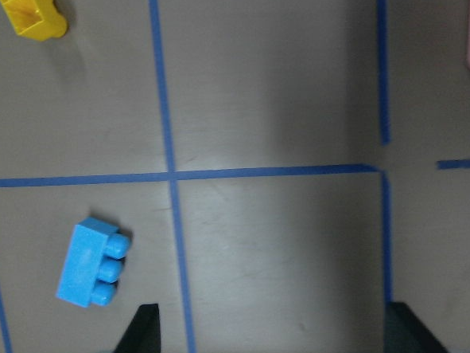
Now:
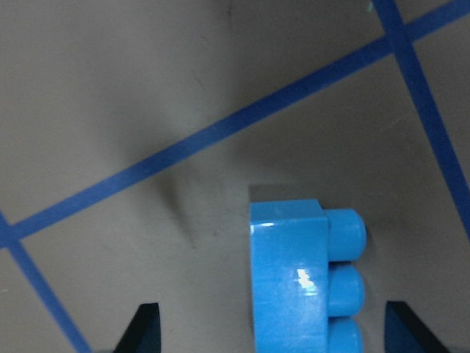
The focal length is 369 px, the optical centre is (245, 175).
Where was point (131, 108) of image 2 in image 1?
[53, 155]
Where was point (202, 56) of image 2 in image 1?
[90, 148]
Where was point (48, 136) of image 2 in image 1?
[13, 150]
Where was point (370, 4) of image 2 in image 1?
[162, 159]
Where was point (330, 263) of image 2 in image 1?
[105, 256]
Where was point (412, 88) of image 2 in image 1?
[169, 198]
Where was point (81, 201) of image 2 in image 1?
[14, 182]
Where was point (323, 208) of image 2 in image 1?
[117, 232]
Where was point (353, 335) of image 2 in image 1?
[103, 290]
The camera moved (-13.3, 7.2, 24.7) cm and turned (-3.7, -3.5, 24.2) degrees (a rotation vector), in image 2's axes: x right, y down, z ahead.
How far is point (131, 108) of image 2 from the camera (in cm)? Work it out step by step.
Match in image 1: (53, 155)
Lens distortion: small
Without the rotation = (53, 155) rotated by (3.7, 3.5, -24.2) degrees = (84, 206)
Disparity in y = 206 - 108 = 98 px
Pixels from centre = 206 - 175 = 31 px
Depth = (focal length * move down - pixels from centre * move ahead) / disparity = (369 * 7.2 - 31 * 24.7) / 98 = (2656.8 - 765.7) / 98 = 1891.1 / 98 = 19.3 cm
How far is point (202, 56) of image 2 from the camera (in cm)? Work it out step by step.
Match in image 1: (90, 148)
Lens distortion: small
Without the rotation = (90, 148) rotated by (3.7, 3.5, -24.2) degrees = (113, 186)
Disparity in y = 186 - 56 = 130 px
Pixels from centre = 186 - 175 = 11 px
Depth = (focal length * move down - pixels from centre * move ahead) / disparity = (369 * 7.2 - 11 * 24.7) / 130 = (2656.8 - 271.7) / 130 = 2385.1 / 130 = 18.3 cm
